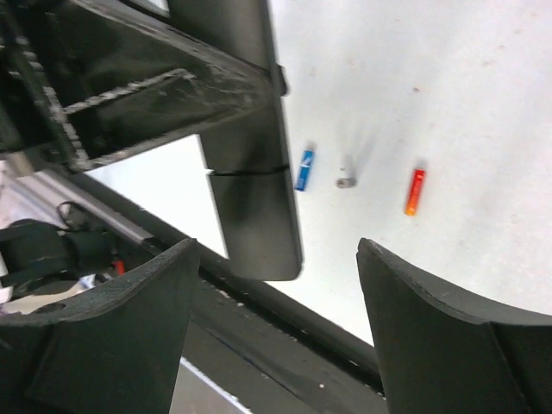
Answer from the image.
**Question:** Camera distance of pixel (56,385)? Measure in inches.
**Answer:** 2.4 in.

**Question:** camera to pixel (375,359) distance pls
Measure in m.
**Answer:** 0.349 m, roughly.

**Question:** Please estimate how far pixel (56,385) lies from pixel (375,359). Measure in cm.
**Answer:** approx 34.4 cm

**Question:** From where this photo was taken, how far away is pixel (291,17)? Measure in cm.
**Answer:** 35.6 cm or so.

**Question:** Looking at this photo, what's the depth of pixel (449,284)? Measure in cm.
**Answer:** I'd estimate 9.5 cm.

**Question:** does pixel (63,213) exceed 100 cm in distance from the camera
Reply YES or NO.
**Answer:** NO

